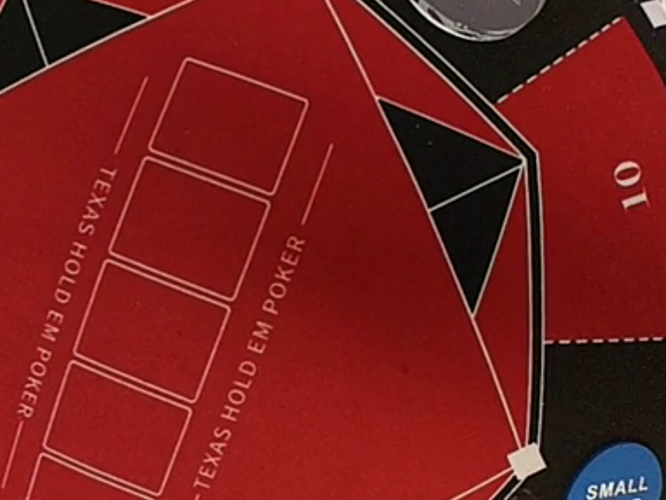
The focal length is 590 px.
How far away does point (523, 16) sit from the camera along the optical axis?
7.87 inches

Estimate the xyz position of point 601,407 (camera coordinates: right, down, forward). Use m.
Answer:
(0.105, 0.060, 0.208)

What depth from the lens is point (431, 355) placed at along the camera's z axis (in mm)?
200

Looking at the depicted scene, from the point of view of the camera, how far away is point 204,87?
191 millimetres

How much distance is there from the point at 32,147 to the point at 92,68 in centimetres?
3.5

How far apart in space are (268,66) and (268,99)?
12 millimetres

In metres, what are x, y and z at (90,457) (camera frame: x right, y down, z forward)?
(-0.082, 0.073, 0.184)

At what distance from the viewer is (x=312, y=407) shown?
0.194 m

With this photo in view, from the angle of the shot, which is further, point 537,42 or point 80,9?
point 537,42

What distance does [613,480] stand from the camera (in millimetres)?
206

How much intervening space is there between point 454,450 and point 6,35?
0.727 feet

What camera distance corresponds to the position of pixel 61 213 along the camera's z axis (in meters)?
0.184

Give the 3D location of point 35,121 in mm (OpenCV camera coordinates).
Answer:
(-103, -45, 183)

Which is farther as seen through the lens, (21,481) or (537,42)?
(537,42)

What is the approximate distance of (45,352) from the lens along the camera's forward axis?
0.600ft

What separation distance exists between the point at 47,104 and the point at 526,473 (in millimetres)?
219

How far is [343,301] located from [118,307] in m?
0.075

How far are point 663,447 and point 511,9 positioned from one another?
0.605 feet

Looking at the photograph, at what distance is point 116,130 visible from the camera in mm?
187

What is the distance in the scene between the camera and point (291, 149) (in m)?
0.195
